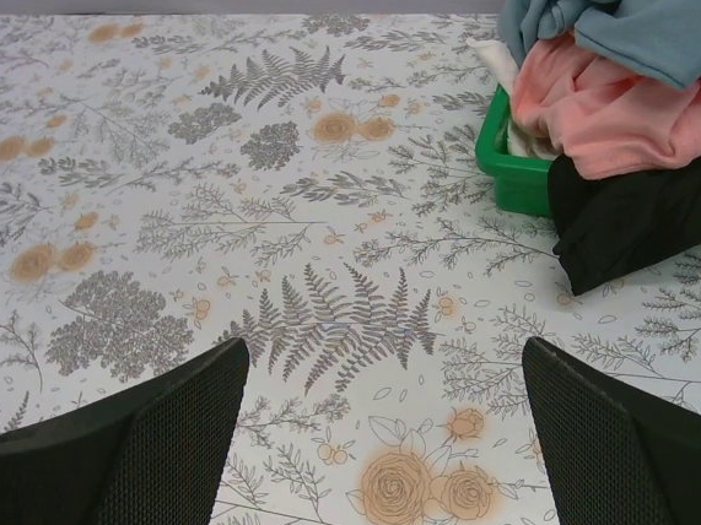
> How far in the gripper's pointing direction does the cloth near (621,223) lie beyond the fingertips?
123 mm
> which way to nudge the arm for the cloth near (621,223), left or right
right
